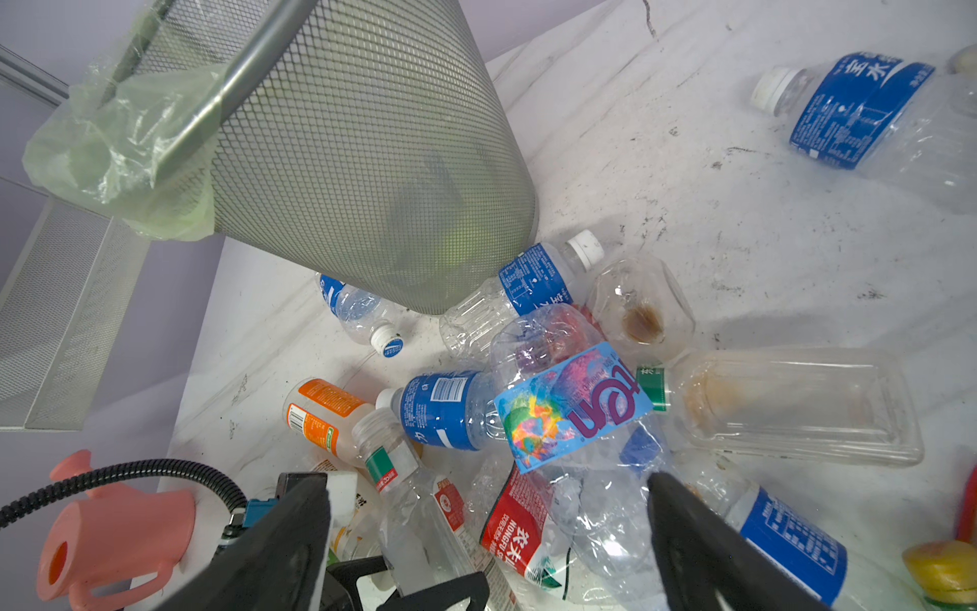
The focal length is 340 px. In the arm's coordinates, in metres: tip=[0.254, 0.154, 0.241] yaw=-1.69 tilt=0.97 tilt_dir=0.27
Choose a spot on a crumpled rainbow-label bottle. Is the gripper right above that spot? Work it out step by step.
Crumpled rainbow-label bottle: pixel (571, 408)
Spot straight below the gripper: (589, 468)
Error right in the picture ≈ -0.006 m
Error up in the picture ≈ 0.032 m
Picture right, in the arm's axes = (cos(yaw), sin(yaw)) = (cos(-1.69), sin(-1.69)) = (-0.119, -0.993)
Picture up, in the arm's axes = (-sin(yaw), cos(yaw)) = (0.993, -0.119)
Move = error right × picture right + error up × picture up = -0.006 × (-0.119, -0.993) + 0.032 × (0.993, -0.119) = (0.032, 0.002) m
Target = tip + move = (0.254, 0.154) + (0.032, 0.002) = (0.286, 0.156) m
Length of the move = √(0.032² + 0.002²) = 0.032 m
Lined up (within 0.02 m)? 0.032 ≥ 0.02, so no
